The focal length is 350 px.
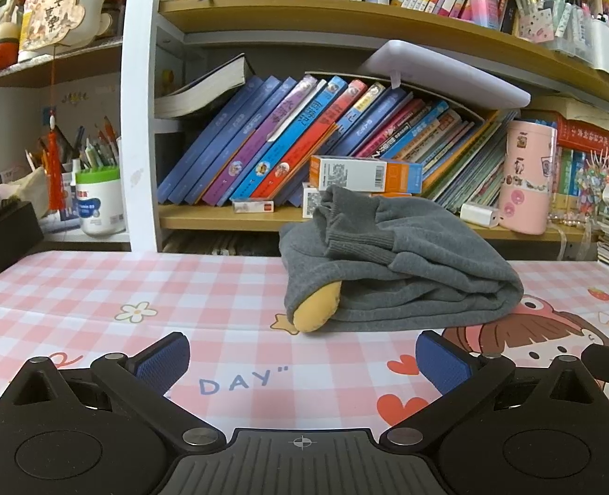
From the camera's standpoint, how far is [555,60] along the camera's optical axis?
36.7 centimetres

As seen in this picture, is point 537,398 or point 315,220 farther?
point 315,220

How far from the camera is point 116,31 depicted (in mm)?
372

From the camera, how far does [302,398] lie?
0.201 meters

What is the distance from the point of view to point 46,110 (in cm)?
60.3

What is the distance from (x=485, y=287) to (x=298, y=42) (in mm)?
425

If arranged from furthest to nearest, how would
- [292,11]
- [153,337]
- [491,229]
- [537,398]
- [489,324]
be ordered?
[491,229]
[292,11]
[489,324]
[153,337]
[537,398]

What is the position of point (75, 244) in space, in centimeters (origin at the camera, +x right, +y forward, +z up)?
(-37.7, 48.5, 0.5)

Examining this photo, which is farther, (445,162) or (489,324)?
(445,162)

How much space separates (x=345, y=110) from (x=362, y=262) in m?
0.282

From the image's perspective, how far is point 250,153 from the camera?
0.469m

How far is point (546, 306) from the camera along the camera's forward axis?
12.24 inches

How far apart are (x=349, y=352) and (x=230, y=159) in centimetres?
33.0

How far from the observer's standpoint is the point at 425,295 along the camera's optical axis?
283mm

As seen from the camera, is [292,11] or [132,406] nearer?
[132,406]

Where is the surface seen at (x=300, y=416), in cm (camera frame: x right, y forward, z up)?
(-0.2, 18.6, -9.8)

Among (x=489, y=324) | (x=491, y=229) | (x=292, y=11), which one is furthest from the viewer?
(x=491, y=229)

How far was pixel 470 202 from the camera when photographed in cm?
47.8

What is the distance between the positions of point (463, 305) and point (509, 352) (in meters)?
0.060

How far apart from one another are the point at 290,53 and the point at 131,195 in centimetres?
32.9

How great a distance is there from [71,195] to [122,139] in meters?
0.174

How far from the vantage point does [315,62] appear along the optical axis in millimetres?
493

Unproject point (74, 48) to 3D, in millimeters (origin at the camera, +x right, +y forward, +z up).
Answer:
(-333, 362, 289)
